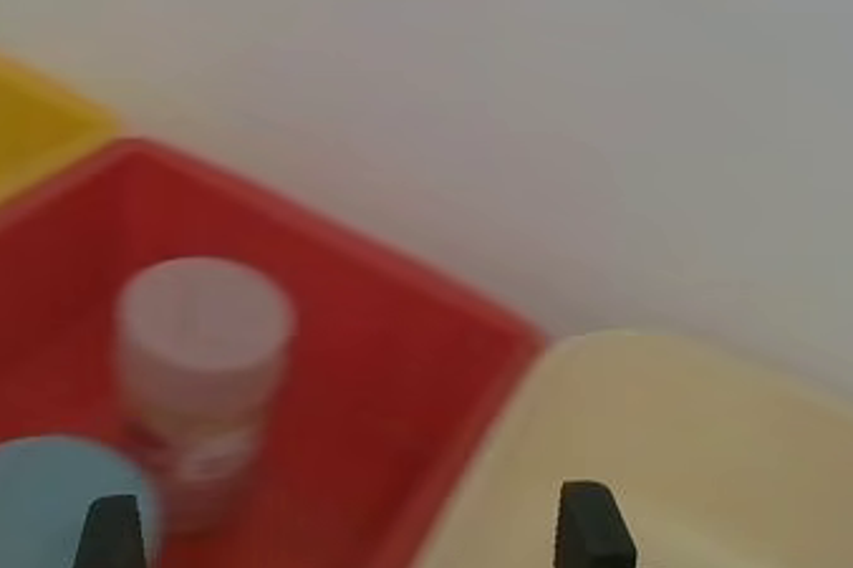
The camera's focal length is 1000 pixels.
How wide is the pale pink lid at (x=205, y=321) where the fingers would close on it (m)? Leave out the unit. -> 0.051
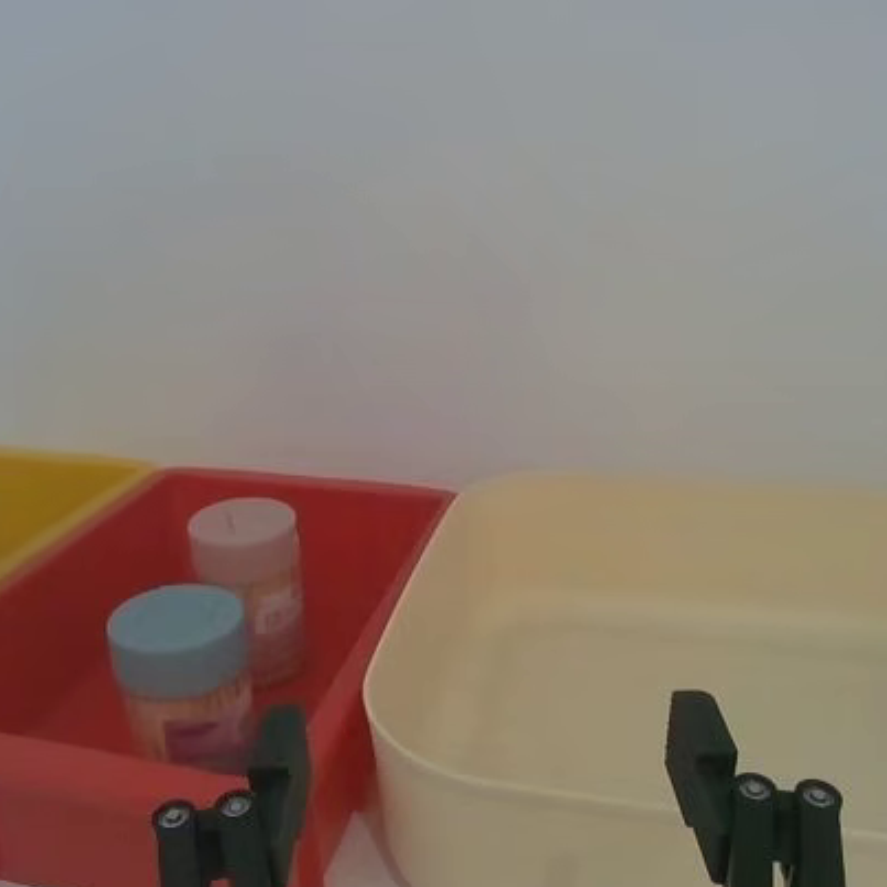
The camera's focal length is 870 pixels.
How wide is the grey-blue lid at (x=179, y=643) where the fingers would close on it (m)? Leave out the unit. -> 0.048
